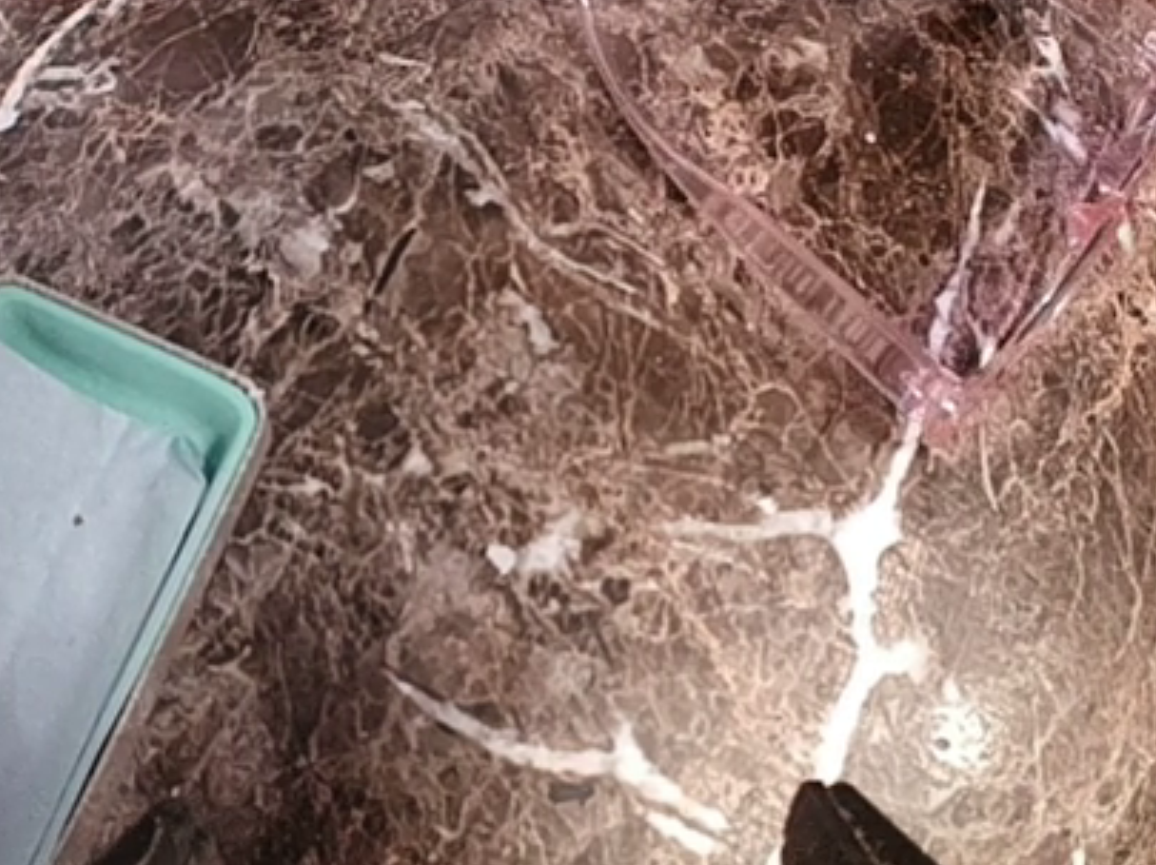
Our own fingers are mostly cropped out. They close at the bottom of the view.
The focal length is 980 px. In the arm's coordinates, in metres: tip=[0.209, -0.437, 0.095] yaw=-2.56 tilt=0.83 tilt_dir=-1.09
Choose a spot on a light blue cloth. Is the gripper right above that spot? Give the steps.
Light blue cloth: at (9, 535)
Where the gripper would land: (460, 793)
Gap right in the image ≈ -0.087 m
Gap up in the image ≈ 0.045 m
Image right, in the arm's axes = (cos(yaw), sin(yaw)) = (cos(-2.56), sin(-2.56)) = (-0.836, -0.549)
Image up, in the arm's axes = (-sin(yaw), cos(yaw)) = (0.549, -0.836)
Move = gap right · image right + gap up · image up = -0.087 · (-0.836, -0.549) + 0.045 · (0.549, -0.836) = (0.097, 0.010) m
New position = tip + move = (0.209, -0.437) + (0.097, 0.010) = (0.306, -0.427) m
Length of the move = √(0.097² + 0.010²) = 0.098 m
Lined up (within 0.02 m)? 0.098 ≥ 0.02, so no
